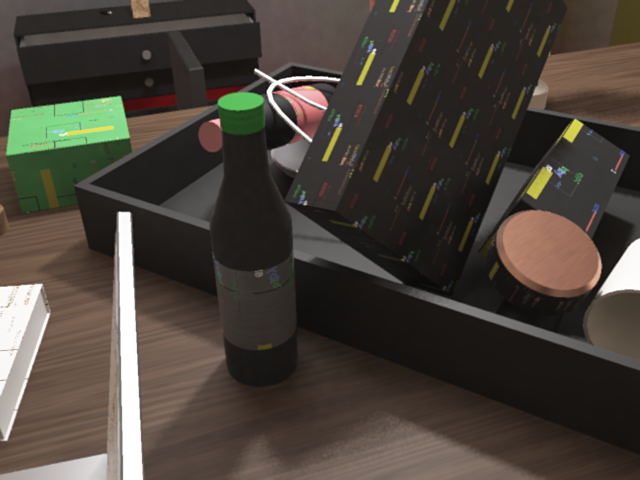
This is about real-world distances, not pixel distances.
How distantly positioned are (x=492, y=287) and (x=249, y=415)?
0.869 feet

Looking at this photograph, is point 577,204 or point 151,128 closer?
point 577,204

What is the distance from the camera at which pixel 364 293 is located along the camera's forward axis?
0.559m

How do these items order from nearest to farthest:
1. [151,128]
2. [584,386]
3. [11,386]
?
1. [584,386]
2. [11,386]
3. [151,128]

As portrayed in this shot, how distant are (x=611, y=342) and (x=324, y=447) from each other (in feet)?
0.845

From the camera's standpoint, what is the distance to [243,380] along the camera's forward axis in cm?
56.1

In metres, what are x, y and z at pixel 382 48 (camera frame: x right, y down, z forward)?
(0.049, -0.150, 0.549)

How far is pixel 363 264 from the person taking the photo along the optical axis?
0.693 metres

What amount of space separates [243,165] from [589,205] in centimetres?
34.4

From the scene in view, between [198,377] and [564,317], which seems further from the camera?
[564,317]

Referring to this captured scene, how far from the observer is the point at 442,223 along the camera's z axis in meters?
0.598

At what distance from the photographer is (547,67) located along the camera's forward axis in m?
1.153

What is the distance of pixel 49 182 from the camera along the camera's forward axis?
0.781 m

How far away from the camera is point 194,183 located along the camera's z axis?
0.837 meters

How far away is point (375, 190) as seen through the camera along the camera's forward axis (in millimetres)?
532

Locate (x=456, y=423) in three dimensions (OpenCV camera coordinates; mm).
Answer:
(103, 138, 526)

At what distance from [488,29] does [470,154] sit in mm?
107
